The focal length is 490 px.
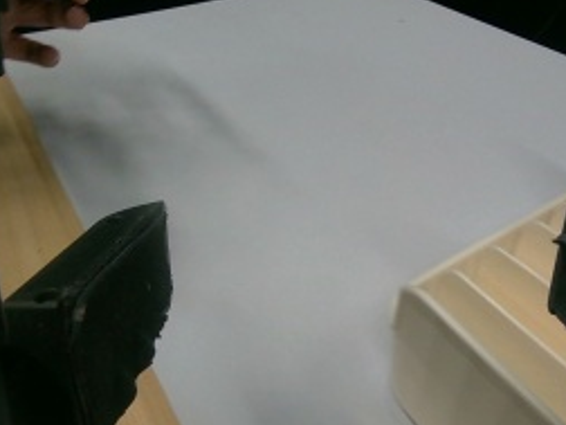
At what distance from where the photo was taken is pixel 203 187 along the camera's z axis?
344mm

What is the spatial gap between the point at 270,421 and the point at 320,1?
1.816ft

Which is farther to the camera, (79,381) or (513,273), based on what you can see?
(513,273)

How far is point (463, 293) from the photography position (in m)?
0.195

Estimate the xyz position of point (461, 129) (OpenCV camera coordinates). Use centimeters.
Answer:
(14.8, -6.9, 39.4)

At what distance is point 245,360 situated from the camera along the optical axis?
24.0cm

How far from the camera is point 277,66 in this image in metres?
0.488

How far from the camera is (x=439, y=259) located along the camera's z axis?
28.6 centimetres

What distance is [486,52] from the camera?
0.508 meters

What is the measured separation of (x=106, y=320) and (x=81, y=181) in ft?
1.012

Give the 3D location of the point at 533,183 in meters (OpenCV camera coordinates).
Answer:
(0.179, -0.021, 0.338)

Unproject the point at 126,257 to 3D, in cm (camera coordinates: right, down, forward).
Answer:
(-2.3, 0.7, 7.5)

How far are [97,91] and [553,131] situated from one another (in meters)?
0.399

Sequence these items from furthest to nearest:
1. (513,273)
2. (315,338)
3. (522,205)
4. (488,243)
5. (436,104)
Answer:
(436,104), (522,205), (315,338), (488,243), (513,273)

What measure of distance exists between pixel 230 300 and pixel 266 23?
0.406 meters

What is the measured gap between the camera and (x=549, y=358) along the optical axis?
0.543 feet

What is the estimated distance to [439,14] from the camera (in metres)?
0.591

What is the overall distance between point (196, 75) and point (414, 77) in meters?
0.210

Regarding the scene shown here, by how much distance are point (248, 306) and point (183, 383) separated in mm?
52

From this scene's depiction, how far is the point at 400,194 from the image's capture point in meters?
0.333

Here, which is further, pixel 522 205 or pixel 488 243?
pixel 522 205

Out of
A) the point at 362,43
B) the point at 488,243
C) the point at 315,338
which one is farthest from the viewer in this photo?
the point at 362,43

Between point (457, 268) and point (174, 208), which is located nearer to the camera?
point (457, 268)
